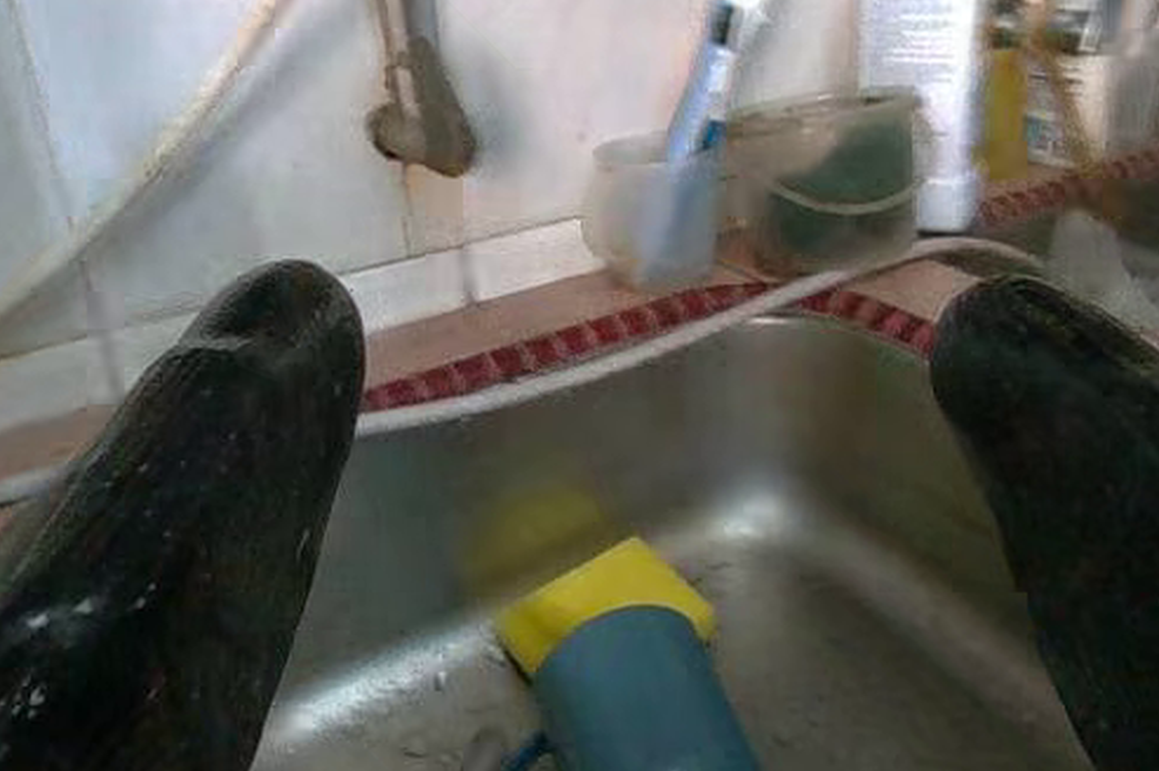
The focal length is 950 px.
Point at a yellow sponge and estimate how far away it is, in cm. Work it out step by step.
Position in the image: (626, 577)
Edges: (497, 622), (689, 586)
Size in pixels = sqrt((689 - 497)^2 + (622 - 586)^2) = 195 px
Physical size: about 10.3 cm
Distance = focal length * physical size / size in pixels = 950 * 10.3 / 195 = 50.2 cm
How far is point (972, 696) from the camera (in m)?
0.451
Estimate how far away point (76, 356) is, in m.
0.453
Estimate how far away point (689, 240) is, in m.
0.548
